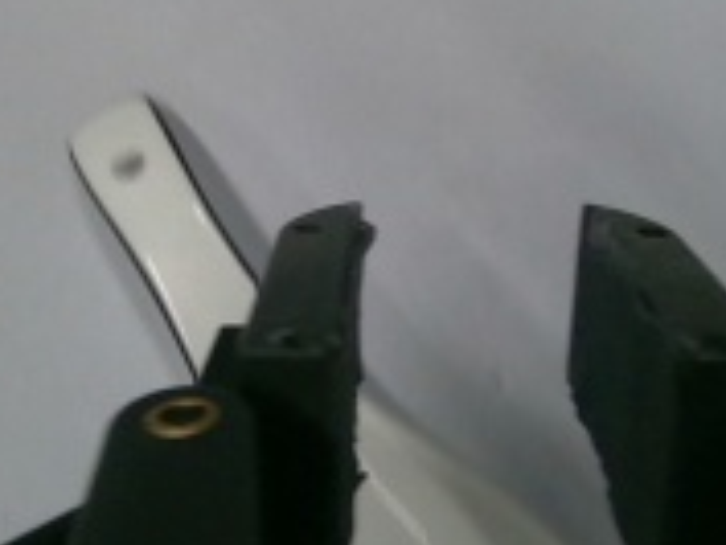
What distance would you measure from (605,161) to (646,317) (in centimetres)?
7.5

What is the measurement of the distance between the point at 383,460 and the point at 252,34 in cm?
9.2

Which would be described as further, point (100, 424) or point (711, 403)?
point (100, 424)

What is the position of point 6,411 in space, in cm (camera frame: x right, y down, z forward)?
(-5.8, 2.2, 14.7)

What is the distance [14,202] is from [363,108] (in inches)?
2.55

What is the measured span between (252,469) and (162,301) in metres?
0.09

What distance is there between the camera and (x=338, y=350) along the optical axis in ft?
0.25

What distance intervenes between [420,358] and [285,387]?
0.223ft

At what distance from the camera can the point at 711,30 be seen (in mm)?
152

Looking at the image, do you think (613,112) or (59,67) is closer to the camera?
(613,112)

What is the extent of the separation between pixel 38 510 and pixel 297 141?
72mm

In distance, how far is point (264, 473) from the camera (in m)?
0.07

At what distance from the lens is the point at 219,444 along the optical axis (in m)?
0.07

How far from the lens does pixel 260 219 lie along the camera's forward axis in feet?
0.50

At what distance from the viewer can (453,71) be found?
157 millimetres

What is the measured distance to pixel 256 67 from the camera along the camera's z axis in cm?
16.3

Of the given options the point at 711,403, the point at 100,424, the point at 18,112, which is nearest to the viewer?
the point at 711,403

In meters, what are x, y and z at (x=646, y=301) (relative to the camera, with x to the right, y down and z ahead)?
(0.025, 0.002, 0.079)

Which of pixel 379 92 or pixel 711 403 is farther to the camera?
pixel 379 92

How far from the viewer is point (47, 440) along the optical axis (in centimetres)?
14.4

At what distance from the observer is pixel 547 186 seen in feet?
0.48

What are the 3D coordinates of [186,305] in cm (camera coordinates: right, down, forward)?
(-2.8, 0.5, 14.5)

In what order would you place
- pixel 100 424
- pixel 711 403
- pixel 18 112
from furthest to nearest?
1. pixel 18 112
2. pixel 100 424
3. pixel 711 403
